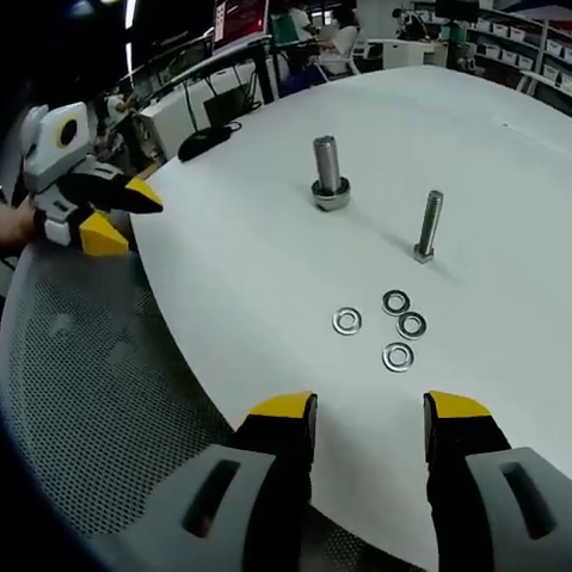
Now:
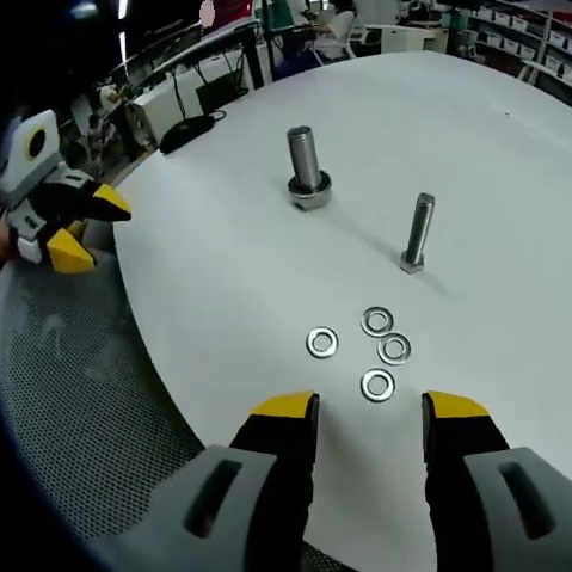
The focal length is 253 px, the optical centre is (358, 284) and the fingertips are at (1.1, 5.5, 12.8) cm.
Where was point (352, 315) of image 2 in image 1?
[374, 298]
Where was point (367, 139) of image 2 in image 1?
[378, 149]
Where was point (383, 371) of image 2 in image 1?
[402, 344]
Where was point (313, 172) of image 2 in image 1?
[335, 177]
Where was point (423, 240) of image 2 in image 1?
[433, 233]
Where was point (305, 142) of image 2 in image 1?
[329, 150]
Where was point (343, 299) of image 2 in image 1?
[364, 284]
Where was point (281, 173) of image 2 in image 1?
[301, 179]
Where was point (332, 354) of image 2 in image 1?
[356, 331]
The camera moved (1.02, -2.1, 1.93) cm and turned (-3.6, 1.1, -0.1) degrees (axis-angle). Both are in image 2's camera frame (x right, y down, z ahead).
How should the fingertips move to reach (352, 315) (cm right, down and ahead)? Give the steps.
In image 1: (374, 298)
Lens distortion: small
With the camera's turn undone = (374, 298) rotated by (3.6, -1.1, 0.1) degrees = (369, 282)
Disparity in y = 282 − 315 = -33 px
Pixels from centre = 282 − 284 = -2 px
Depth = (focal length × move down − pixels from centre × move ahead) / disparity = (253 × (-2.1) − (-2) × 1.93) / (-33) = (-531.3 − (-3.86)) / (-33) = -527.44 / (-33) = 16.0 cm
Right of the camera = (x − centre x) × depth / focal length = (352 − 358) × 16.0 / 253 = -0.4 cm
Down from the camera = (y − centre y) × depth / focal length = (315 − 284) × 16.0 / 253 = 2.0 cm
From the fingertips = (right, down, depth) − fingertips = (-0.4, 2.0, 16.0) − (1.1, 5.5, 12.8) = (-1.5, -3.5, 3.2) cm
Is that point where the fingertips would close? no
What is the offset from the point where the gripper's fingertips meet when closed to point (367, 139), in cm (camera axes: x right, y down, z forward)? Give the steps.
In image 1: (378, 149)
Lens distortion: too large to triangulate
Depth by eye ≈ 25.6 cm
Right of the camera ≈ 1.0 cm
Down from the camera ≈ -16.8 cm
From the fingertips = (right, down, depth) − fingertips = (1.0, -16.8, 25.6) − (1.1, 5.5, 12.8) = (-0.1, -22.3, 12.8) cm
Is that point where the fingertips would close? no
